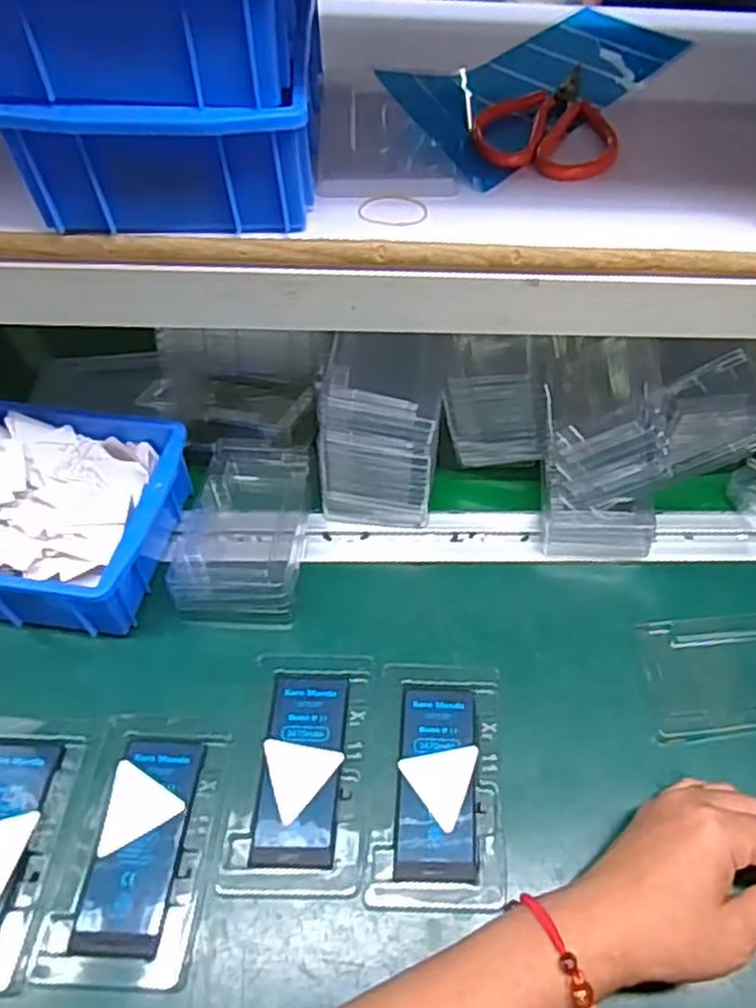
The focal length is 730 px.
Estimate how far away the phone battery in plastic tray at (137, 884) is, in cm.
38.8
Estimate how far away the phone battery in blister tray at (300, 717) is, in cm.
41.6
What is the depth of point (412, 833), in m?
0.414
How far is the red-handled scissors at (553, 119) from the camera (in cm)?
44.3
